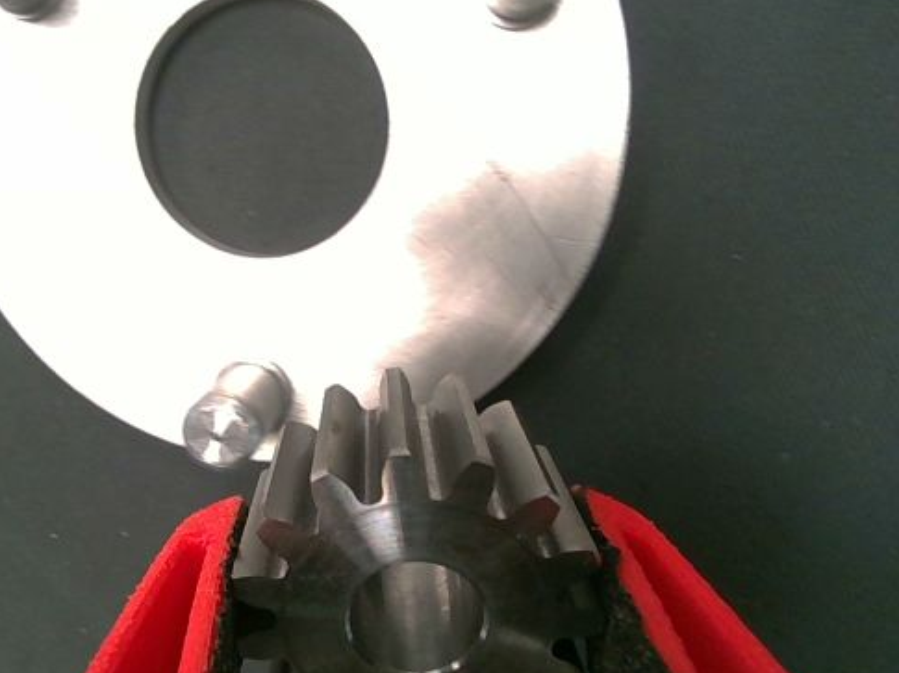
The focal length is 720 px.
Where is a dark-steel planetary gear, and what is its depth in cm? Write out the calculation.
Position in the image: (417, 551)
Endpoints: (234, 567), (597, 556)
Span in pixels = sqrt((597 - 234)**2 + (567 - 556)**2) = 363 px
Real span ~ 3.9 cm
Depth = focal length * real span / span in pixels = 720 * 3.9 / 363 = 7.7 cm
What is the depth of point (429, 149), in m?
0.13
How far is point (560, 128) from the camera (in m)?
0.13
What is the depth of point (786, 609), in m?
0.15
